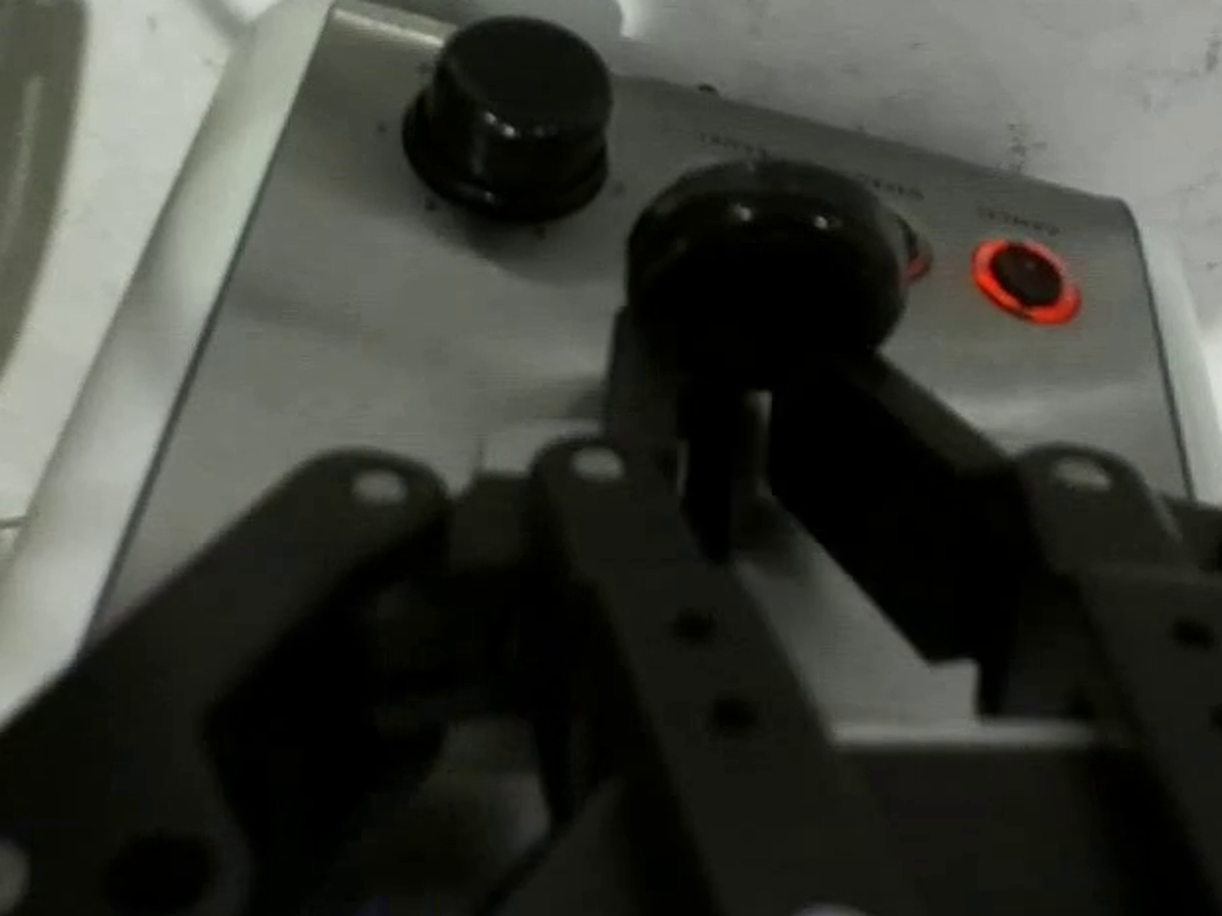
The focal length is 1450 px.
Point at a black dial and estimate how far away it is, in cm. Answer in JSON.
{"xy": [510, 117], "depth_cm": 19.2}
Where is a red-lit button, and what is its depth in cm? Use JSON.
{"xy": [1027, 281], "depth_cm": 21.0}
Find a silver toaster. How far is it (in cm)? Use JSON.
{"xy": [358, 322], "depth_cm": 18.5}
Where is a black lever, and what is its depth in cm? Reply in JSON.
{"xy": [766, 273], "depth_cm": 16.6}
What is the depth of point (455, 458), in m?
0.175
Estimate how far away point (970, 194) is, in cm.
22.2
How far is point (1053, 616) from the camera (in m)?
0.106
